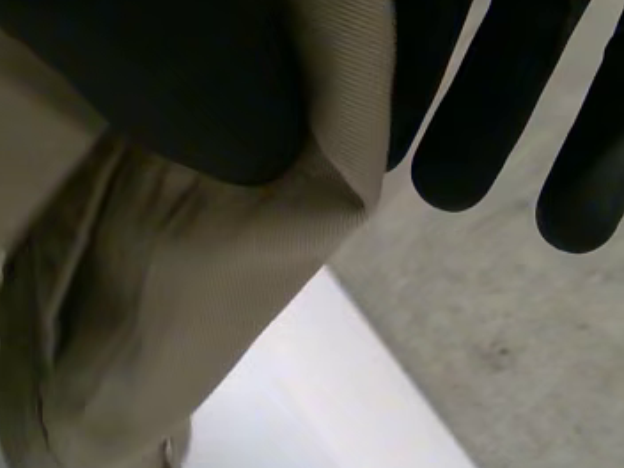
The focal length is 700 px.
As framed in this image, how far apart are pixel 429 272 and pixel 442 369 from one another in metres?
0.082

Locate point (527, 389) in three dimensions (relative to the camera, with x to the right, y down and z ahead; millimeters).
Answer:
(170, 122, 540)

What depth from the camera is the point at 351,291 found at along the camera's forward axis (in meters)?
0.623

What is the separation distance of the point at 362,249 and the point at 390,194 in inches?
2.17

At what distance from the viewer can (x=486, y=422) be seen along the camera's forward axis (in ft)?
1.824

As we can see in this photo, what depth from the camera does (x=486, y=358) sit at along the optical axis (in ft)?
1.832

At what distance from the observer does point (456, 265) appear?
0.575 m

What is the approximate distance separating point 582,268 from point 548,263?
0.085 feet

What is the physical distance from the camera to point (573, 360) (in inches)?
20.59

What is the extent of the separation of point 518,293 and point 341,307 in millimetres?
148

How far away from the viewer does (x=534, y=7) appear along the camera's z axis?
13.5cm

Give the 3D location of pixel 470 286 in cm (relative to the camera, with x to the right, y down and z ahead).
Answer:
(13.1, 4.3, 56.8)

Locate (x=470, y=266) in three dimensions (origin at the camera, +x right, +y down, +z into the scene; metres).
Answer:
(0.131, 0.027, 0.568)

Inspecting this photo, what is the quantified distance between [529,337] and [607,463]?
4.26 inches

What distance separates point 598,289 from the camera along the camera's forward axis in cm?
51.6

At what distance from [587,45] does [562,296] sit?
0.197m

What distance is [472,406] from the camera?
562 millimetres

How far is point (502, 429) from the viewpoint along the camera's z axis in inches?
21.61
